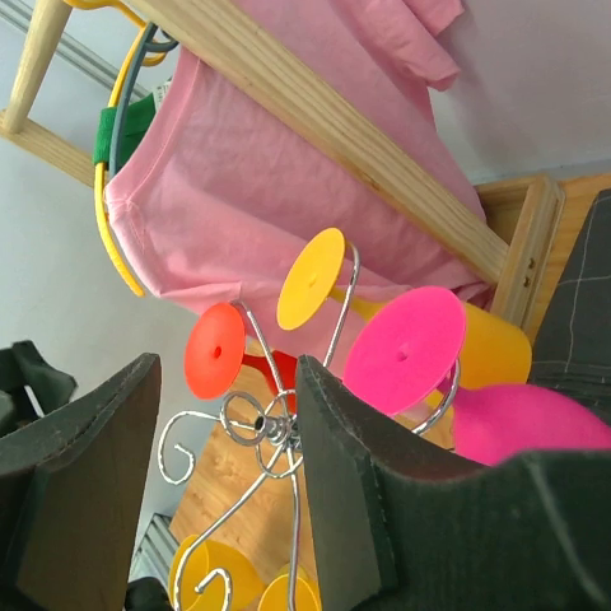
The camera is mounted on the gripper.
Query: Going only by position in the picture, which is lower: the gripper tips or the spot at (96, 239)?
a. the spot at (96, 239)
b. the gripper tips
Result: b.
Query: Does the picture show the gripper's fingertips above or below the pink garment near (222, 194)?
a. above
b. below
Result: b.
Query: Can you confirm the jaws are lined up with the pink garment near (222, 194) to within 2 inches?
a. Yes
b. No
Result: b.
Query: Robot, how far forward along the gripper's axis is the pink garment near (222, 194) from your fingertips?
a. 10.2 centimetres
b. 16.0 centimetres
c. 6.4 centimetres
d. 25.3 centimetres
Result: d.
